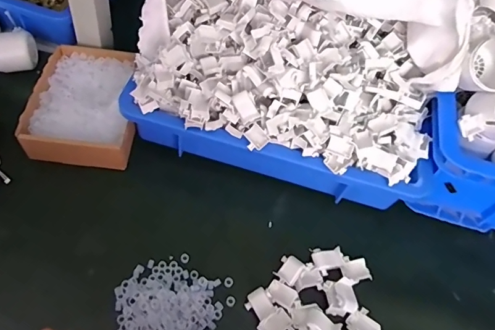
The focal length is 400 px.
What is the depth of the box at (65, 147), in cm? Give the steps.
Opposite edges: (74, 45), (74, 165)
Physical size ≈ 16.5 cm
Size in the image = 165 − 45 = 120 px
Distance from the camera = focal length × physical size / size in the image = 400 × 16.5 / 120 = 55.0 cm
